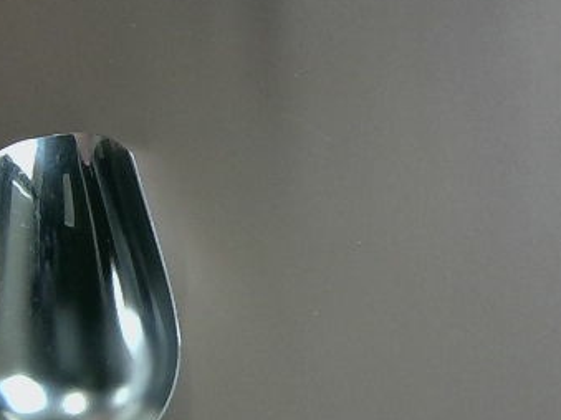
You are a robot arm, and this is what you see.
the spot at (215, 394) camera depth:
0.365 meters
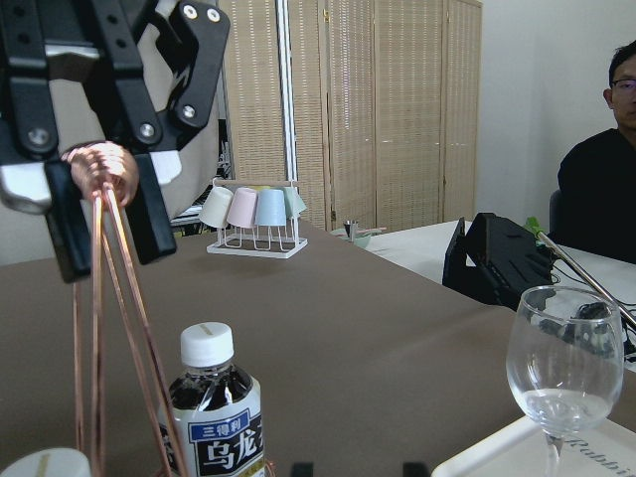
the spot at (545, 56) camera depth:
2.656 meters
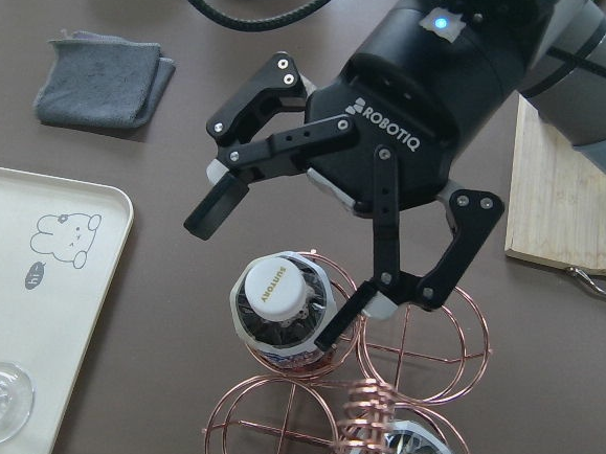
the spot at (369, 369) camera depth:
0.431 meters
